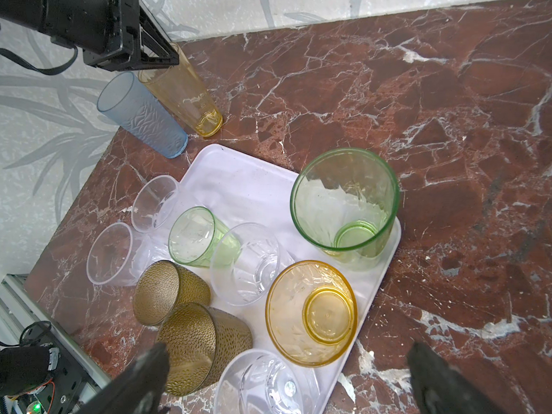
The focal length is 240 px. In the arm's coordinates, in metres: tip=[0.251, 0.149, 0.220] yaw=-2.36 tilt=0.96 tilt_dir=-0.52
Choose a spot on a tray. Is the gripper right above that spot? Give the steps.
Tray: pixel (243, 186)
Going straight down, the gripper lands at: (340, 347)
Error right in the image ≈ -0.160 m
Error up in the image ≈ 0.225 m
Image right, in the arm's axes = (cos(yaw), sin(yaw)) = (cos(-2.36), sin(-2.36)) = (-0.710, -0.704)
Image up, in the arm's axes = (-sin(yaw), cos(yaw)) = (0.704, -0.710)
Move = error right * image right + error up * image up = -0.160 * (-0.710, -0.704) + 0.225 * (0.704, -0.710) = (0.272, -0.047) m
Goal = tip + move = (0.251, 0.149) + (0.272, -0.047) = (0.523, 0.102) m
Length of the move = sqrt(0.272^2 + (-0.047)^2) = 0.276 m
Lined up (within 0.02 m)? 0.276 >= 0.02, so no
